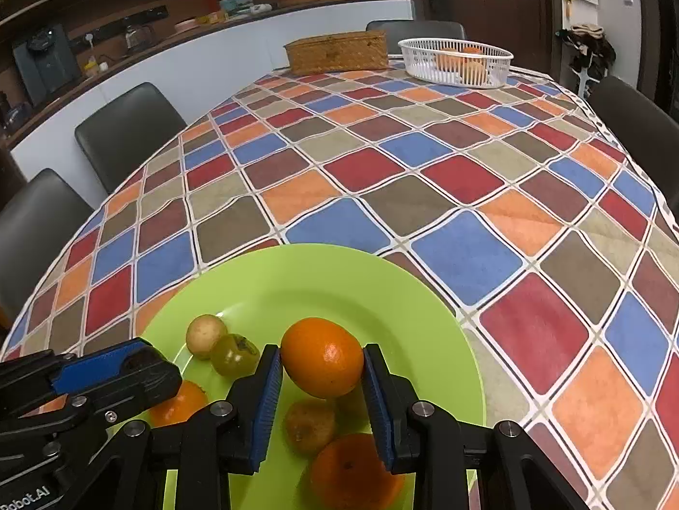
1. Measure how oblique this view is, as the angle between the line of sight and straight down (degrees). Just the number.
43
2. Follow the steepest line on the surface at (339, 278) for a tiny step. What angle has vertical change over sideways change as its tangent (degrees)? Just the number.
15
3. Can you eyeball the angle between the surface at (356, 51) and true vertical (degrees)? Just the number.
5
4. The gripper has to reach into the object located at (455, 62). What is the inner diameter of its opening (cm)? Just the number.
24.9
